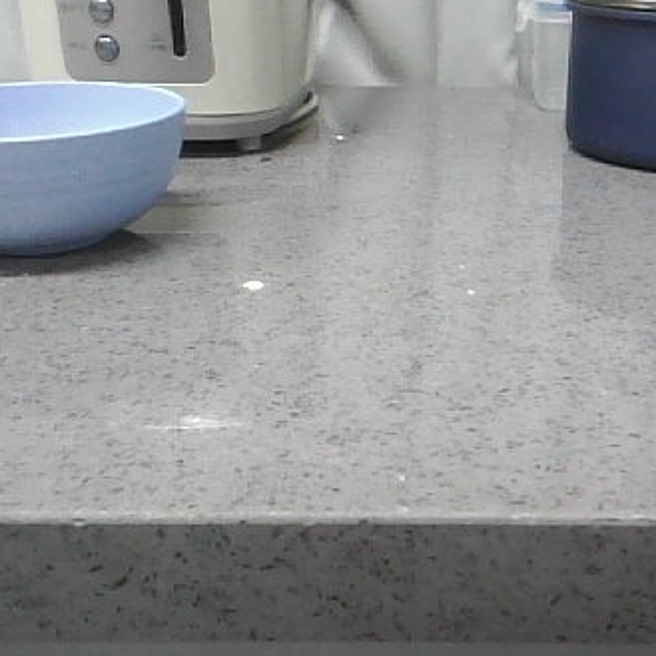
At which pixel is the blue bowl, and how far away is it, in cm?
(12, 168), 37.1 cm
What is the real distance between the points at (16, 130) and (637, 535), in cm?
38.7
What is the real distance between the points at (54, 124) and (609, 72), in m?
0.295
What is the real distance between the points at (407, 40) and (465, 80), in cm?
7.0
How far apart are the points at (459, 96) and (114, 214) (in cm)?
47.7
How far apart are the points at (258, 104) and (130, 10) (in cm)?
8.5
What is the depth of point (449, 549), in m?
0.247
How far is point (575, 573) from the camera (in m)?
0.249
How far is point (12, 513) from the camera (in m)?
0.245
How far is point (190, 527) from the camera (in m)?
0.245
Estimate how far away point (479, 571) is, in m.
0.250
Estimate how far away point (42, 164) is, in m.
0.374
